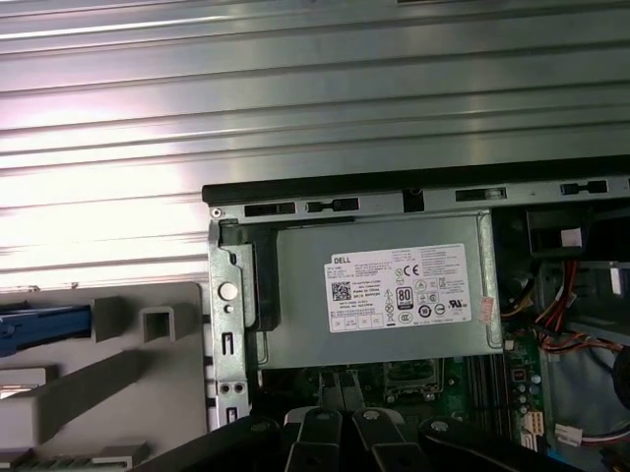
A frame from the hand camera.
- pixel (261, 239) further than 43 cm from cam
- Nope.
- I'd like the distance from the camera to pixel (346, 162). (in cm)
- 38.0 cm.
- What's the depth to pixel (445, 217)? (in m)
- 0.214 m.
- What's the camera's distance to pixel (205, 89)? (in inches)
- 15.3 in.
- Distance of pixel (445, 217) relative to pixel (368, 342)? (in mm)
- 80 mm.
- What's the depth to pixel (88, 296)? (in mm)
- 376 mm.
